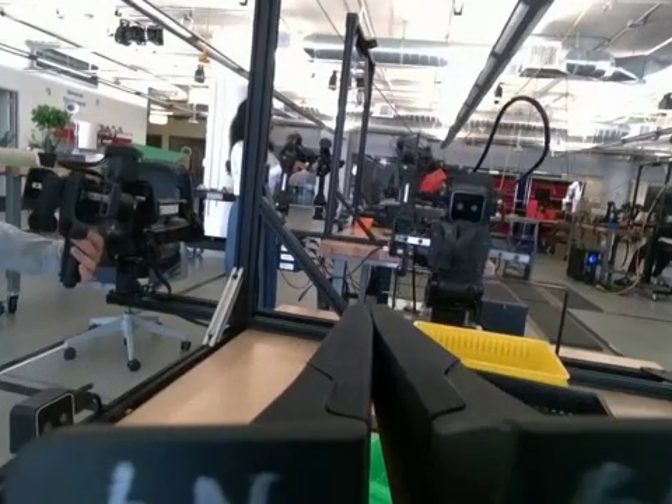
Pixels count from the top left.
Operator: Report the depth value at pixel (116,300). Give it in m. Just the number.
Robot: 0.883
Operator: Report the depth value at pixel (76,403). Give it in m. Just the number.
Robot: 0.463
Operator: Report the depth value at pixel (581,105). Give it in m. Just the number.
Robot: 4.937
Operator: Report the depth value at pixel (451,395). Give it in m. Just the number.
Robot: 0.064
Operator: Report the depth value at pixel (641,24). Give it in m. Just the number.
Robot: 4.005
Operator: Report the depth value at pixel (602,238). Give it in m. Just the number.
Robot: 5.177
